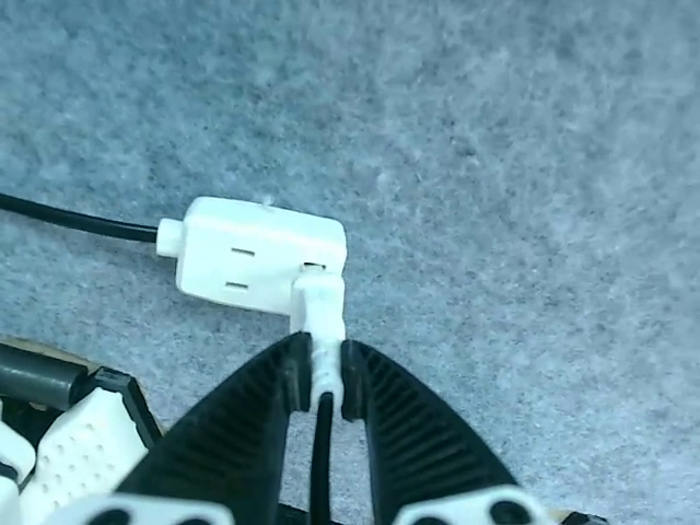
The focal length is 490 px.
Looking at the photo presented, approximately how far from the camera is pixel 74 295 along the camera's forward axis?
176mm

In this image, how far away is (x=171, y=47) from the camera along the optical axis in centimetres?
13.7

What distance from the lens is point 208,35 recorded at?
0.446ft

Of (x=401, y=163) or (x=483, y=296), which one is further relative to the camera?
(x=483, y=296)

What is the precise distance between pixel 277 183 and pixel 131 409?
113 mm

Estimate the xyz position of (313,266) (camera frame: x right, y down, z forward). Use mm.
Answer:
(-15, 1, 153)

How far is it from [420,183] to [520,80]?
4.1 cm

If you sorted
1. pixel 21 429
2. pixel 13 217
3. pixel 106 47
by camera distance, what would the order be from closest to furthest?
pixel 106 47, pixel 13 217, pixel 21 429

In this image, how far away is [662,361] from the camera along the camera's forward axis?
193 millimetres

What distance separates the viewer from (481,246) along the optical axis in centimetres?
16.7

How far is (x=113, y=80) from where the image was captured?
0.141 metres

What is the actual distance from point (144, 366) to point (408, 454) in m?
0.137

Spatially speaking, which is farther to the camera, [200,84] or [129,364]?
[129,364]

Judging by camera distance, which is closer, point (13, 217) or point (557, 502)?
point (13, 217)

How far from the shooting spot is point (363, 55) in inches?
5.47

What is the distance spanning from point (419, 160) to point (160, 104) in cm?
7.9

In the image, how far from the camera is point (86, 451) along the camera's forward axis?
0.190 meters

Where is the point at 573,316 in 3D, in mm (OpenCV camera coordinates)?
(78, 20, 181)

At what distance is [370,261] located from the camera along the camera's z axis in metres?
0.170

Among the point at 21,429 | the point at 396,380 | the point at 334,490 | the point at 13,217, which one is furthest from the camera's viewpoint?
the point at 334,490

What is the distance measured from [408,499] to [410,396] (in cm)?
2.8

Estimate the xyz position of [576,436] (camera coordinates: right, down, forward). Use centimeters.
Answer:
(9.2, 7.4, 21.2)

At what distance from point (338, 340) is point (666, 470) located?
187 mm
